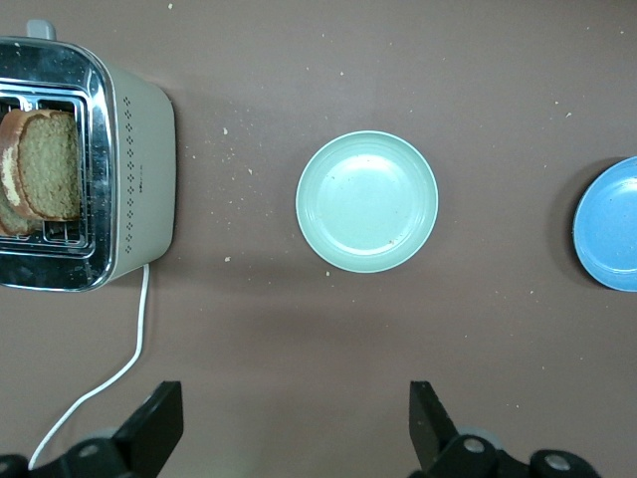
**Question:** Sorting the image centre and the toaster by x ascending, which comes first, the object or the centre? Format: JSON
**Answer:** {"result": "the object"}

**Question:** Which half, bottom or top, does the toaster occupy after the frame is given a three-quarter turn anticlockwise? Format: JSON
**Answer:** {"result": "top"}

